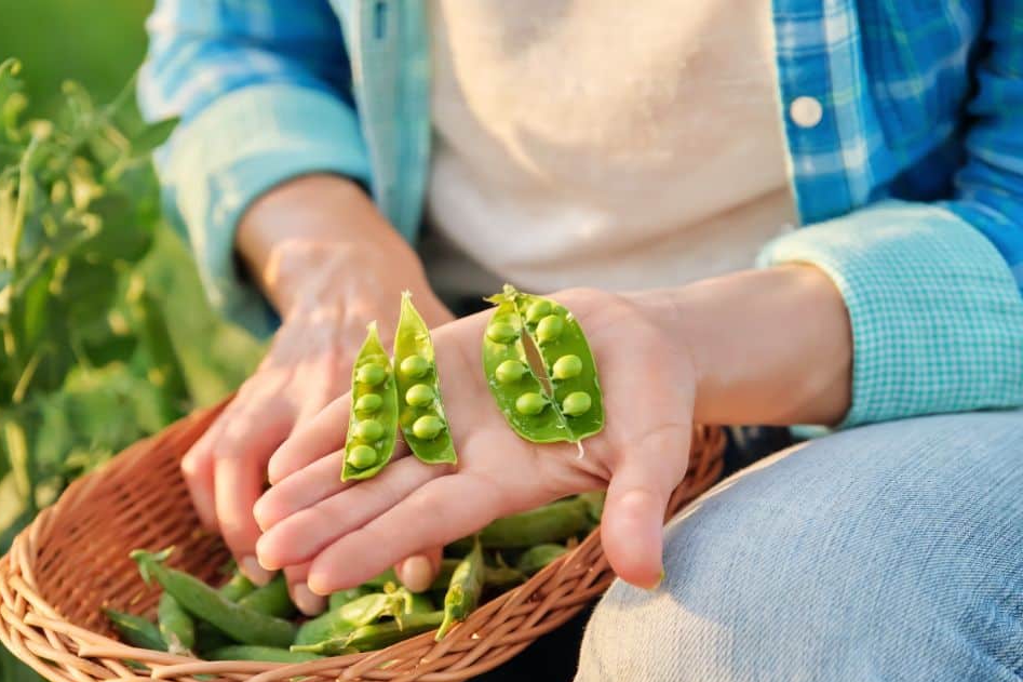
length estimate for the pea pod seen at (419, 389): 6.7 cm
distance the pea pod seen at (419, 389) to the basket full of pods seen at (369, 639): 10.0 cm
width of the pea pod seen at (419, 389) in scene: 1.7 cm
